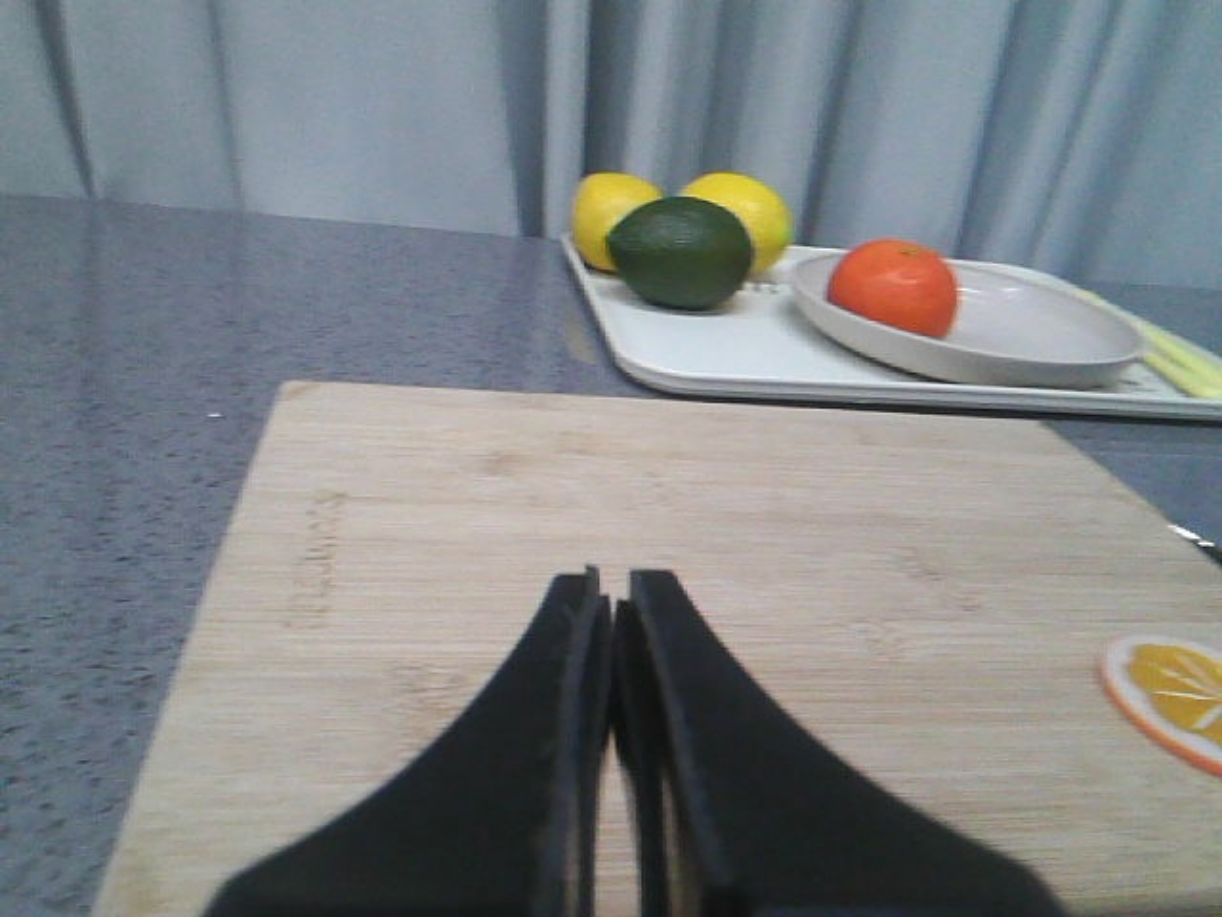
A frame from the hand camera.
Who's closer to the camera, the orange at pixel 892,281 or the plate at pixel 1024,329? The orange
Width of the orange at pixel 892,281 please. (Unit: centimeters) 6.6 cm
